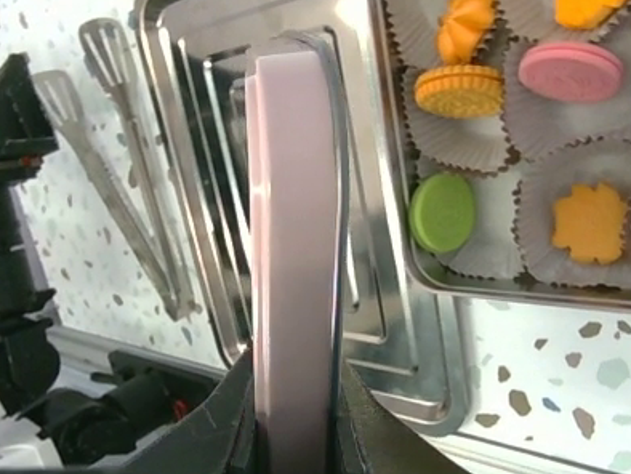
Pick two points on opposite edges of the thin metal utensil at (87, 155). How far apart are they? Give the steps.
True size ≈ 23.0 cm
Opposite edges: (46, 71), (149, 279)
Apparent size = sqrt((149 - 46)^2 + (279 - 71)^2) = 232 px
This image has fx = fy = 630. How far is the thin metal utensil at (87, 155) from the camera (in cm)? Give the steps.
Depth = focal length * true size / apparent size = 630 * 23.0 / 232 = 62.5 cm
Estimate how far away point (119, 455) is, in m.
0.630
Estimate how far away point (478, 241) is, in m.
0.363
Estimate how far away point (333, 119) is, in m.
0.088
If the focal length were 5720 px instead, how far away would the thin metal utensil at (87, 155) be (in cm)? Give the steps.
Depth = focal length * true size / apparent size = 5720 * 23.0 / 232 = 567.1 cm
